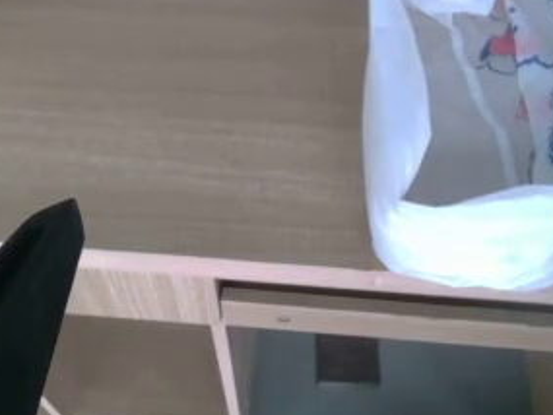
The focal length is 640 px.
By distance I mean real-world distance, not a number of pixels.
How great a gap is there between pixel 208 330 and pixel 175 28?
1.892 feet

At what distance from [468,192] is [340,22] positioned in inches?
8.30

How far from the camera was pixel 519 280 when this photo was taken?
1.319 ft

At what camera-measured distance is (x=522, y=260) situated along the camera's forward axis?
389mm

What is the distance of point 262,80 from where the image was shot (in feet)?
1.794

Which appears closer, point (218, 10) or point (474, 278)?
point (474, 278)

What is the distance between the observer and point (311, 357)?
1.128m

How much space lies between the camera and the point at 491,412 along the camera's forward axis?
1.073 meters

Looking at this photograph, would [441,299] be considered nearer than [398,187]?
No

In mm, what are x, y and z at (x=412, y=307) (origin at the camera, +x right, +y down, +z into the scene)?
(112, 84, 528)

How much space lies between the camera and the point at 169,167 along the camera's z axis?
1.602 ft

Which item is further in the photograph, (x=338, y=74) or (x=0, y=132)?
(x=338, y=74)

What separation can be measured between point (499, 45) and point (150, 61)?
302 millimetres

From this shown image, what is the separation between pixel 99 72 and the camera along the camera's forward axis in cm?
54.8

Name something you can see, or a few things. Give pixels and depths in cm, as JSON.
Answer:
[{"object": "shopping bag", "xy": [497, 78], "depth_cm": 55.2}]

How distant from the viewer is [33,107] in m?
0.522

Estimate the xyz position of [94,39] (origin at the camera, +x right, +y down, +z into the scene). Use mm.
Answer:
(-162, -148, 573)

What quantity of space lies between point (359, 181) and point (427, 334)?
6.34 inches
